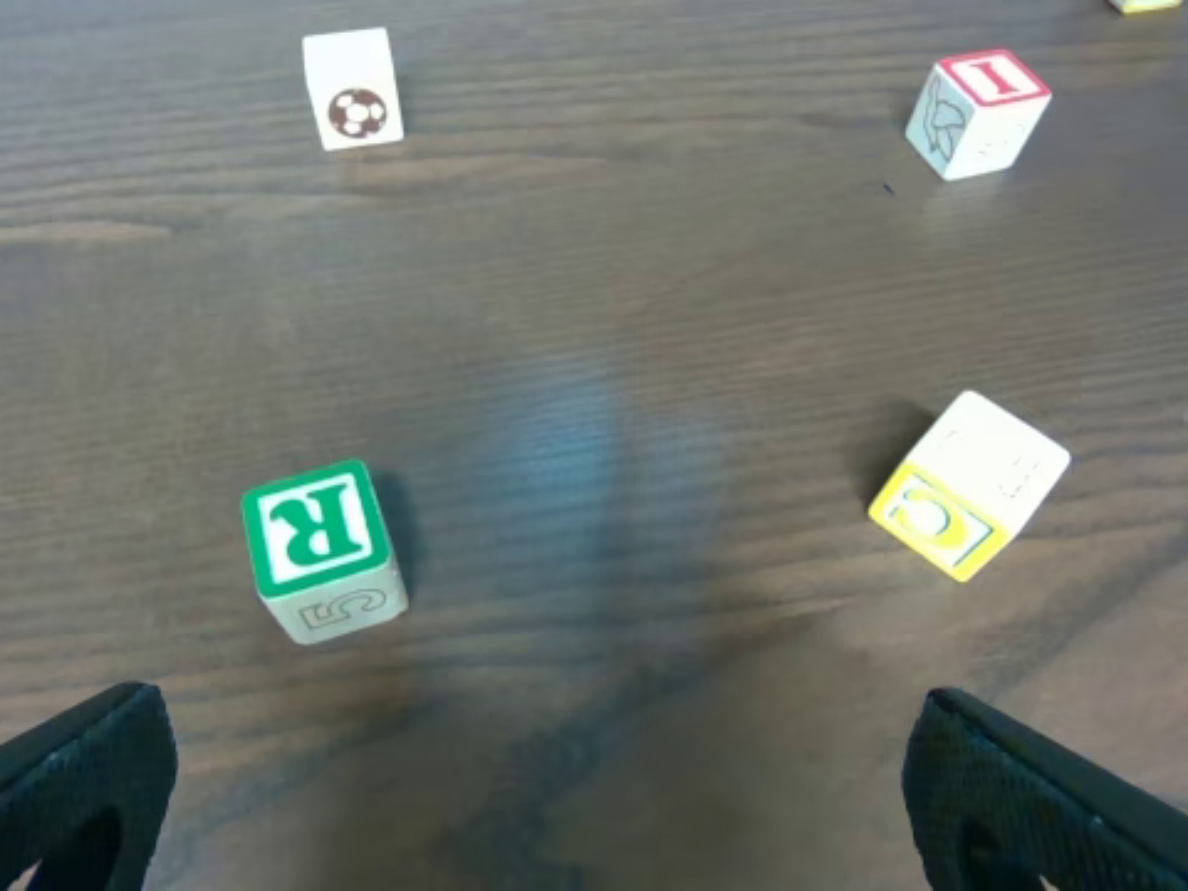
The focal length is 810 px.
* **the cube seen at <986, 95> measured width (mm):** 40
* **the cube seen at <986, 95> depth from viewpoint (mm):** 271
